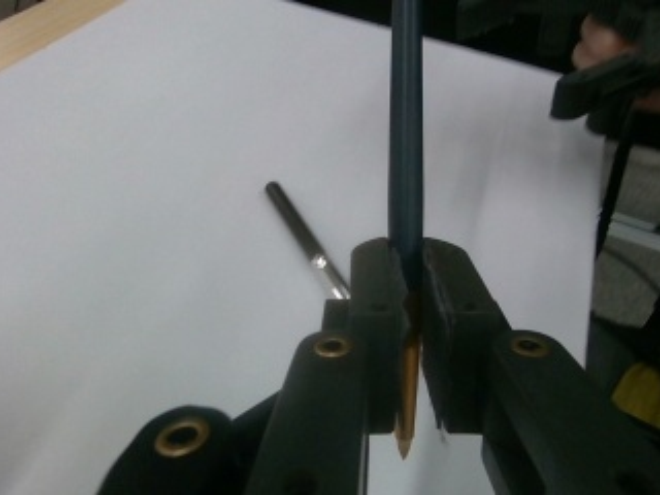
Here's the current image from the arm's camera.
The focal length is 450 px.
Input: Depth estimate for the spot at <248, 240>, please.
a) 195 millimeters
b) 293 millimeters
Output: b) 293 millimeters
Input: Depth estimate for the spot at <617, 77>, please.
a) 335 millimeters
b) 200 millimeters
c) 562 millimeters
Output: b) 200 millimeters
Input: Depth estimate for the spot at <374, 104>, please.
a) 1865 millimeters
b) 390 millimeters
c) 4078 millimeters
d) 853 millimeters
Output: b) 390 millimeters
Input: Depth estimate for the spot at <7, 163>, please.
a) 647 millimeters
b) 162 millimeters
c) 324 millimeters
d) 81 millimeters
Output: c) 324 millimeters
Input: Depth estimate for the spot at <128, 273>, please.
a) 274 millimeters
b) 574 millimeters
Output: a) 274 millimeters
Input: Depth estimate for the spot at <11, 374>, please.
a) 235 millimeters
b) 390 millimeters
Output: a) 235 millimeters
